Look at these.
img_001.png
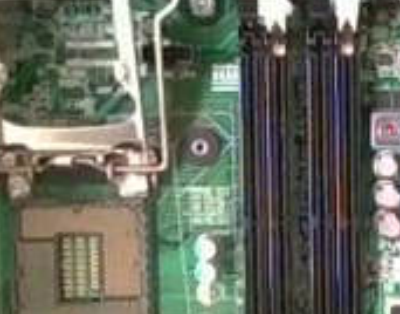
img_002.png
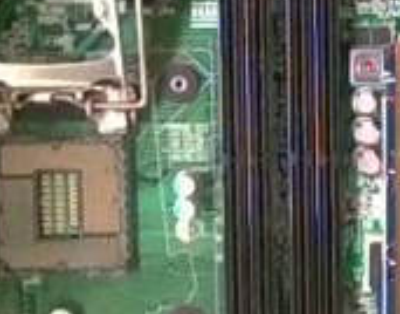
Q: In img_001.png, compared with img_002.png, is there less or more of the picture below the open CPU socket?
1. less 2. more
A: 1
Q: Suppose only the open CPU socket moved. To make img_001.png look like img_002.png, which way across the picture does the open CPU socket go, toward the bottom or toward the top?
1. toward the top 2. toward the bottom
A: 1
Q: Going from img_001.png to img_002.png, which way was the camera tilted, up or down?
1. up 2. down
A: 2
